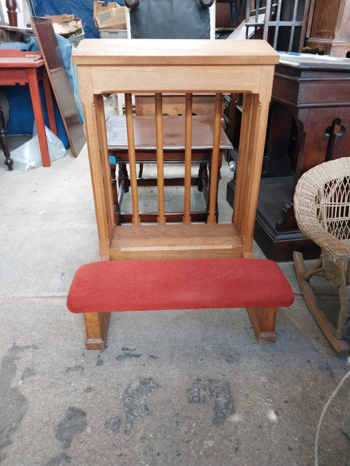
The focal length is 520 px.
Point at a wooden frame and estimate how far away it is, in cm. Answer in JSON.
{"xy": [187, 79], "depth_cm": 154.2}
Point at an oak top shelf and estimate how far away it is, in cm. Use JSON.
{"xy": [173, 52], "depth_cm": 152.1}
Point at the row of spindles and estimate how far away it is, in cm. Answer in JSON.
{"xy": [186, 159], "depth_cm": 184.0}
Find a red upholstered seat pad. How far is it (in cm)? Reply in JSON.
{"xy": [179, 284], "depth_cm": 153.1}
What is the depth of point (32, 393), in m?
1.503
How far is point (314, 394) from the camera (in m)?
1.498
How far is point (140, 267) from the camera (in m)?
1.607
